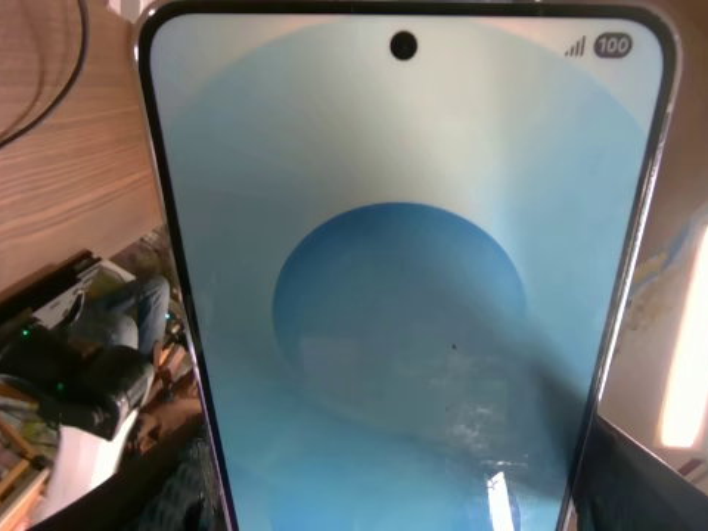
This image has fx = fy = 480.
Input: How far does the point at (418,294) lie from the point of view of this shot?
Output: 75 millimeters
Input: What's the 3D distance the point at (202,124) to the point at (418,294)?
Output: 40 millimeters
Input: depth of the point at (323,247)
Output: 74 millimeters
Input: Next: depth of the point at (95,103) minus depth of the point at (202,124).
Output: 345 millimeters
Input: Depth reading at the point at (493,505)?
Output: 91 millimeters
Input: Tell me the distance between the camera and the point at (267,369).
Output: 84 millimeters
